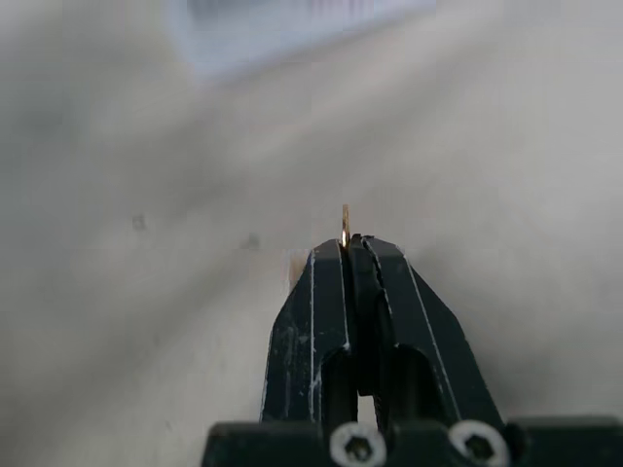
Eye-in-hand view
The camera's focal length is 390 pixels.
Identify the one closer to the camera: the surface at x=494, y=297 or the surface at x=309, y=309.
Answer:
the surface at x=309, y=309
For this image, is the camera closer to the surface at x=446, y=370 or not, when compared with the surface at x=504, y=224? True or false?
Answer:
true
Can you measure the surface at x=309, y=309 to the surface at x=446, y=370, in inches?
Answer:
0.9 inches
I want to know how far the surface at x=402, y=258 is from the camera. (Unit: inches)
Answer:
3.0 inches
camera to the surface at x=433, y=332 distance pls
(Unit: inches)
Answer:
2.5 inches
